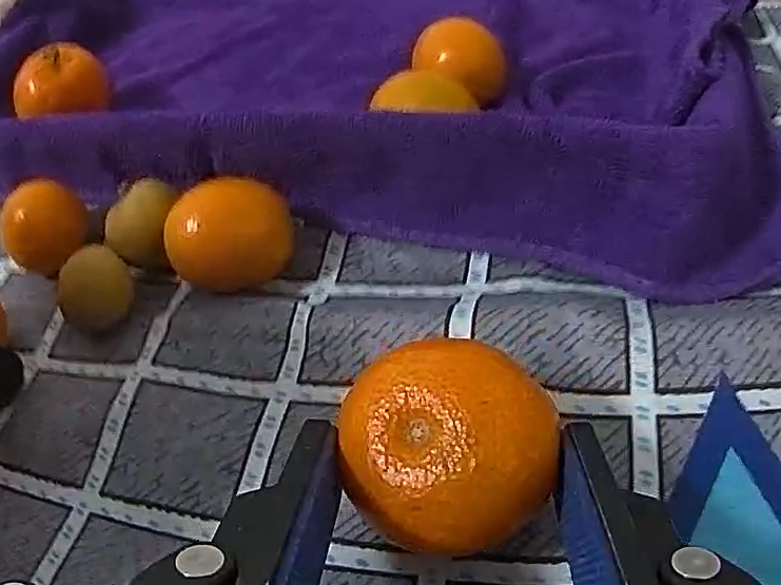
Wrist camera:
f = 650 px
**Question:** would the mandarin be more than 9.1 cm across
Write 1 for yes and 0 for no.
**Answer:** 0

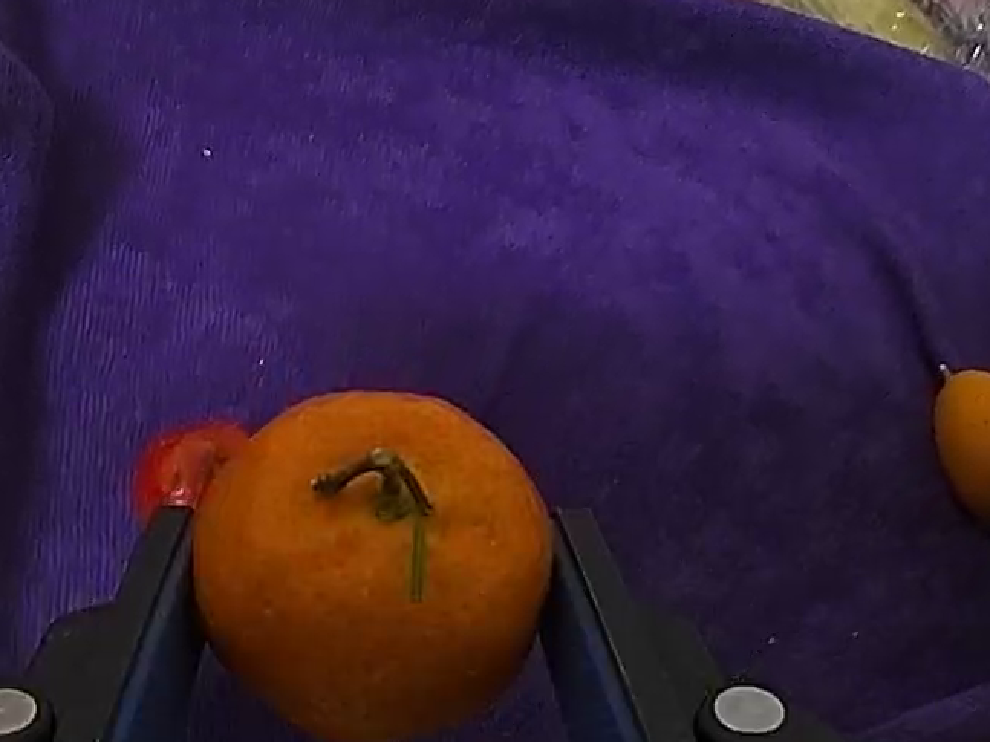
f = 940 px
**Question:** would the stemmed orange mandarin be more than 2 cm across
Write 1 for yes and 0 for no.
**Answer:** 1

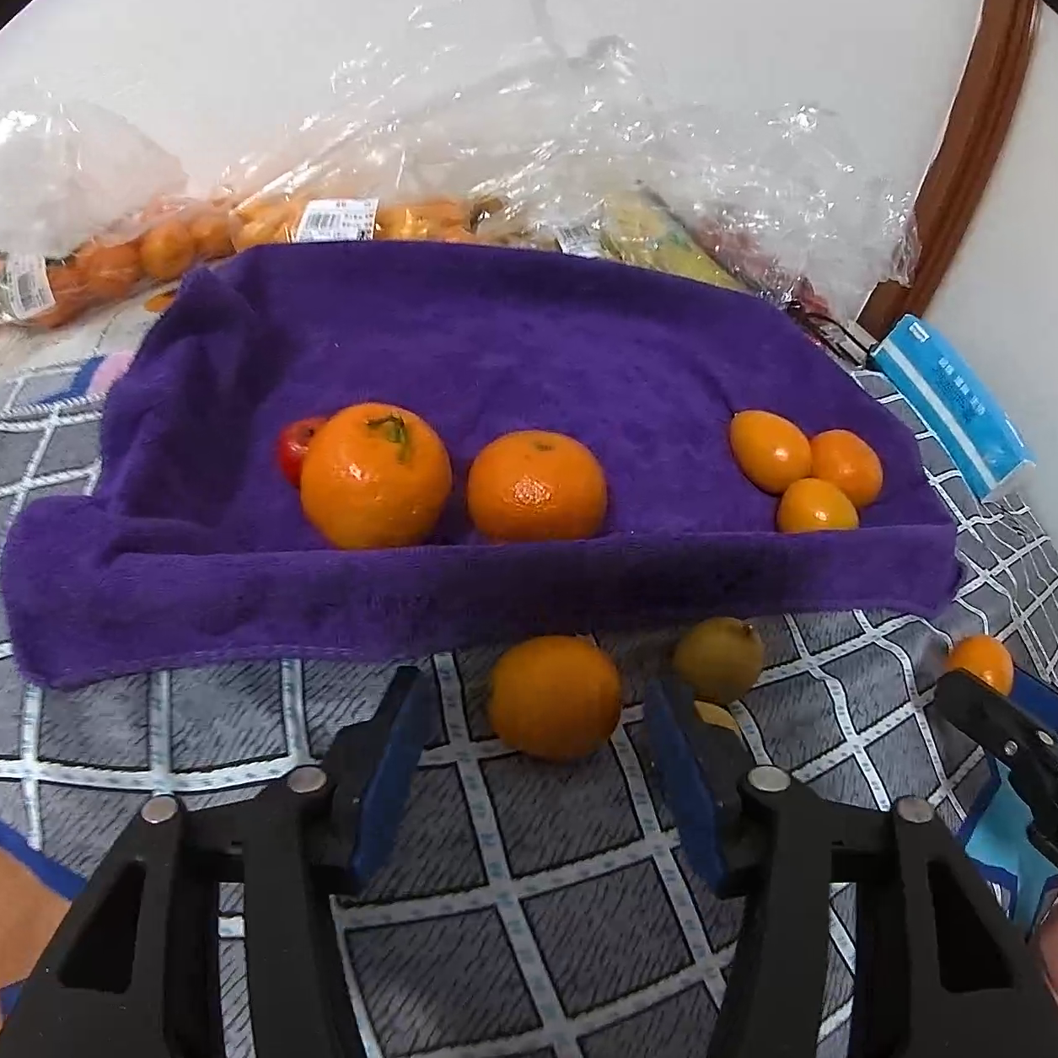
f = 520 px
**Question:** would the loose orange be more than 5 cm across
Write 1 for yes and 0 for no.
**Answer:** 0

